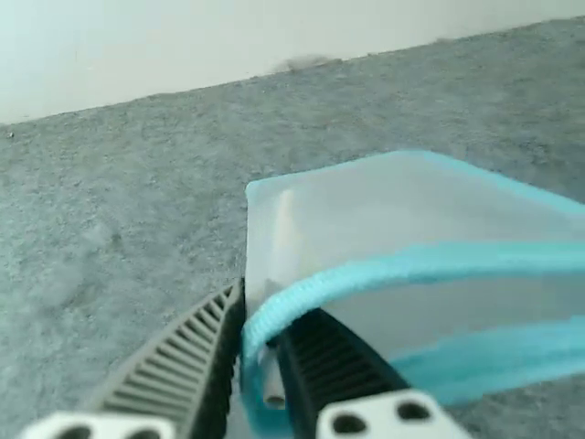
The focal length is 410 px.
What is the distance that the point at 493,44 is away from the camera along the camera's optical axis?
1.167 ft

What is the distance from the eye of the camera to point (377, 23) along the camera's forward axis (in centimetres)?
39.8

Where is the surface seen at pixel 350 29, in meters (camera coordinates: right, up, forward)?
(0.057, 0.184, 0.396)

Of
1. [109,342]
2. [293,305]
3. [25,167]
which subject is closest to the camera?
[293,305]

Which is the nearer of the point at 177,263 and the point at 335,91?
the point at 177,263

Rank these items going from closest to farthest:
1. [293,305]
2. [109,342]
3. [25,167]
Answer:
1. [293,305]
2. [109,342]
3. [25,167]

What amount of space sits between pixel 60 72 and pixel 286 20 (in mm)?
220

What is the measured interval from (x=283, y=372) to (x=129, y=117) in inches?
13.09

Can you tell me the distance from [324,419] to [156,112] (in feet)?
1.139

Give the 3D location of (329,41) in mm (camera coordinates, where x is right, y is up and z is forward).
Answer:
(37, 173, 396)

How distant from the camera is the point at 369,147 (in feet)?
0.983

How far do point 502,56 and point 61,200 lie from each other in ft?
1.207

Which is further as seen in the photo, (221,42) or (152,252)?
(221,42)

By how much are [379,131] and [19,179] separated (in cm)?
28.8

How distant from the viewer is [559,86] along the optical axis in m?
0.307

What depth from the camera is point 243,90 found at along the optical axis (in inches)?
14.69

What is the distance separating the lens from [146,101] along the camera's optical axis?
38.1 cm

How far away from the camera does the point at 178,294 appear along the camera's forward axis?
242mm

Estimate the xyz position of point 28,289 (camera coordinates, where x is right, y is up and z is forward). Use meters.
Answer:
(-0.165, -0.042, 0.261)

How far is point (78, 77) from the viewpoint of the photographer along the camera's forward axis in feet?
1.296

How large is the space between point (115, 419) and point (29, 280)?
0.236 metres

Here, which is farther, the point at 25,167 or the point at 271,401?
the point at 25,167

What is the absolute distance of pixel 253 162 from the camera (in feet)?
1.006
